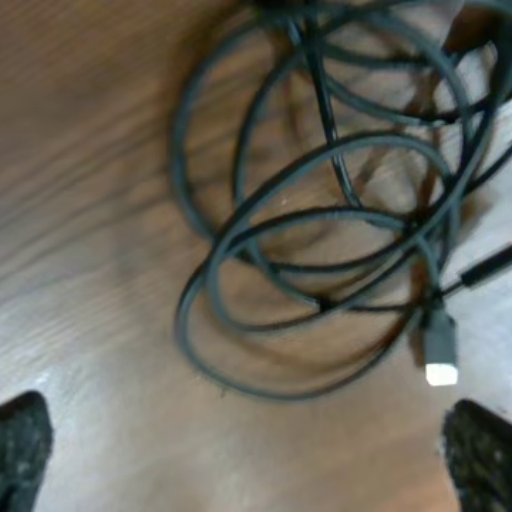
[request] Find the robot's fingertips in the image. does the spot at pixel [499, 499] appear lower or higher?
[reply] lower
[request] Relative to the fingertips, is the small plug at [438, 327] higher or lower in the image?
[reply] higher
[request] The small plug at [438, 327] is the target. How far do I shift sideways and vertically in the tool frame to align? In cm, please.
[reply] right: 8.0 and down: 4.5
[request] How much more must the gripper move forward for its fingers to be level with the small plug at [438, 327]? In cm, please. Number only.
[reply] 9.8
